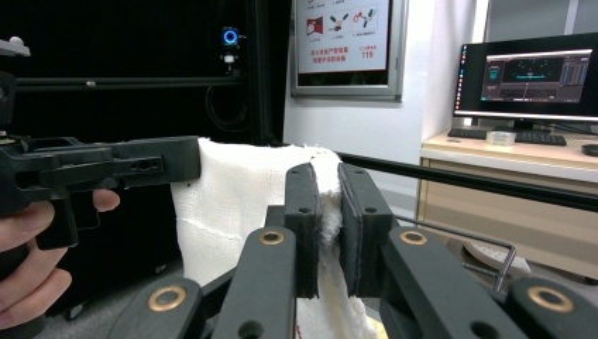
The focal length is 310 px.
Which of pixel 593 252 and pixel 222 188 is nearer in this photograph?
pixel 222 188

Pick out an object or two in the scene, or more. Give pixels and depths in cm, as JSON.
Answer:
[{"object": "cloth", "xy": [233, 198], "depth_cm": 16.5}]

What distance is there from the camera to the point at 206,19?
136.9 cm

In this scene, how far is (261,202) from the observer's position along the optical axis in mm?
153

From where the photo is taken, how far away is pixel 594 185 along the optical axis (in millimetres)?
986

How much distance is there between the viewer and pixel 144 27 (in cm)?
118.1

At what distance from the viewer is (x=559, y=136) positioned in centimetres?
127.9

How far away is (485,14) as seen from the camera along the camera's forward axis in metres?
1.604

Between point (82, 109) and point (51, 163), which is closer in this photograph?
point (51, 163)

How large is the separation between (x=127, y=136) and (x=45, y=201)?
49.04 inches

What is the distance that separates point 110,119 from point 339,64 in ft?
3.360

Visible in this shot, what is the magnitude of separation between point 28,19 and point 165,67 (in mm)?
437

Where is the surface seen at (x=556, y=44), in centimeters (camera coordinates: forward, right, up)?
(128.1, 108.6, 52.4)

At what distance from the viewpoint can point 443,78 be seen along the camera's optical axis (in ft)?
4.607

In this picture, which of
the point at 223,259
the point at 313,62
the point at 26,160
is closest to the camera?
the point at 26,160

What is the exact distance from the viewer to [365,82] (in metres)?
1.415

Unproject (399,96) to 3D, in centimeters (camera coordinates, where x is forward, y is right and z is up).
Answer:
(133.4, 44.2, 31.6)

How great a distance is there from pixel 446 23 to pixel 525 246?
97.1 cm
